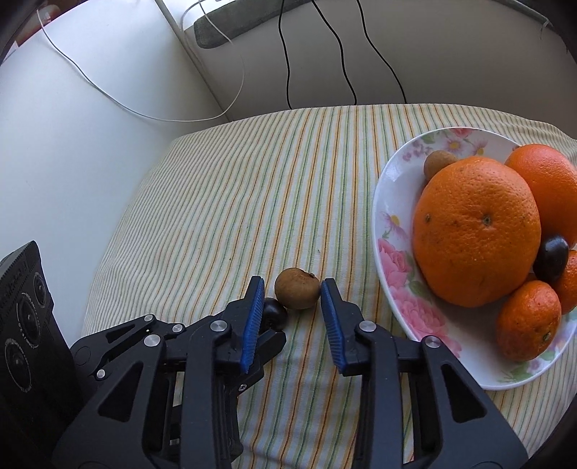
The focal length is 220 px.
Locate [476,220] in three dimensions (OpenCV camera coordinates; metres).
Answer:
(0.075, -0.003, 0.066)

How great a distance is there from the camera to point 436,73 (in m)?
0.260

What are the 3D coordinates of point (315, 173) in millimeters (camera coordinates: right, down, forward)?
(23, -49, 192)

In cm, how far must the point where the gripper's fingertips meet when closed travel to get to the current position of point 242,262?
5.6

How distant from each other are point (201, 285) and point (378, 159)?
18.3 cm

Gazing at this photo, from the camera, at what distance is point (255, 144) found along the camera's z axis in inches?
9.74

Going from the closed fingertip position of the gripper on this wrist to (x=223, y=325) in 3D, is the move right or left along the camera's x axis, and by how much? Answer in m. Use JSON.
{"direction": "left", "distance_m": 0.027}

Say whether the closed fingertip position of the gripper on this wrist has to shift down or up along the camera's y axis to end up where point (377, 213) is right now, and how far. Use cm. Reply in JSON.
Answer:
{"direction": "up", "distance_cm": 4.5}

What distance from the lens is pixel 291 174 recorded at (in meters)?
0.199

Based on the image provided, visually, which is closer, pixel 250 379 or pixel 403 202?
pixel 250 379

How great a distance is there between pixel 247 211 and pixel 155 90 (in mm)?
351

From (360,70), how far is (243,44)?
0.225 meters

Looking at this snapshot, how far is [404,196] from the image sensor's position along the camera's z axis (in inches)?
4.91

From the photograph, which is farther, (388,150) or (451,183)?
(388,150)

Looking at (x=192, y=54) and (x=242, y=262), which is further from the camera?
(x=192, y=54)

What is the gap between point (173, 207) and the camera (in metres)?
0.240

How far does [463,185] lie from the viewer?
0.072 m

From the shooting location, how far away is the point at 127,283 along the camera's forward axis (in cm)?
20.0

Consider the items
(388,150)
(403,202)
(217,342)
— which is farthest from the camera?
(388,150)

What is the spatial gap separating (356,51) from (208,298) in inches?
16.22

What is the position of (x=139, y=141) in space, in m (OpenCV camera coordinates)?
(-0.267, -0.154, 0.305)

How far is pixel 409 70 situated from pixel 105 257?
0.603 m

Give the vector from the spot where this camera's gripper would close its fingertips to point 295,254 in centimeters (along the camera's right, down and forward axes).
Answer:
(0.3, -1.8, 2.7)

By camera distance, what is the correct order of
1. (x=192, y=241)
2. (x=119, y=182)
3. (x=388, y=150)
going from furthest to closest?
(x=119, y=182) > (x=192, y=241) > (x=388, y=150)

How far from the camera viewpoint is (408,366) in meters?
0.062

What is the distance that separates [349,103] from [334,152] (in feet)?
0.818

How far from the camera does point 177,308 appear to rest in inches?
6.35
